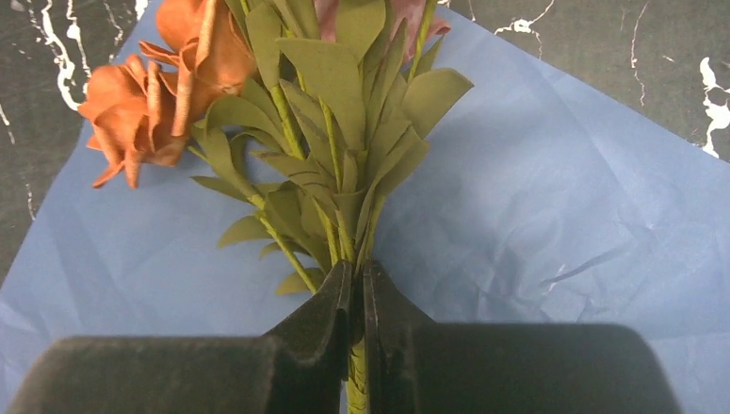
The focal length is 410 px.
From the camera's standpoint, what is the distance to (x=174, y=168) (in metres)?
0.19

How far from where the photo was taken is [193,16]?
14.8cm

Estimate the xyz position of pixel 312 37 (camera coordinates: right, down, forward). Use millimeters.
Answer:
(-18, -58, 142)

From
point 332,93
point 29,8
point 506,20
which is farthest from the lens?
point 29,8

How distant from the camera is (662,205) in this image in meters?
0.15

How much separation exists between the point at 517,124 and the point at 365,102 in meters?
0.06

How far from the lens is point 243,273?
190 mm

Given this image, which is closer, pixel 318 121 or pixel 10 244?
pixel 318 121

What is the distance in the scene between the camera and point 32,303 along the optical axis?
0.705 feet

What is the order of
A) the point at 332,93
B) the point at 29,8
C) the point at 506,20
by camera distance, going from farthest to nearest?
the point at 29,8 > the point at 506,20 > the point at 332,93

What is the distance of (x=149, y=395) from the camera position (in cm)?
3.0

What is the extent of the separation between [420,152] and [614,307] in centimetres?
9.9

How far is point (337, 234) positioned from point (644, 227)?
11.7cm

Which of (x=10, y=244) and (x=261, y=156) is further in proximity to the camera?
(x=10, y=244)

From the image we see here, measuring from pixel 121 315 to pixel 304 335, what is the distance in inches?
6.73

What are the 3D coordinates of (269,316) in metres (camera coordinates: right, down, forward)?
(-0.044, 0.051, 0.189)

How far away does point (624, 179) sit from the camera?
155 mm

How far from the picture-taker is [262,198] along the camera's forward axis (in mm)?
175

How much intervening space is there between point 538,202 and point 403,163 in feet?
0.19

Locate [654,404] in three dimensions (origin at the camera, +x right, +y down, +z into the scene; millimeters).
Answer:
(22, 15, 30)

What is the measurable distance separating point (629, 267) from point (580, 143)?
2.03 inches

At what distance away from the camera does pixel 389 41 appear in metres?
0.15

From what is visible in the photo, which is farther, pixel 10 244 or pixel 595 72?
pixel 10 244
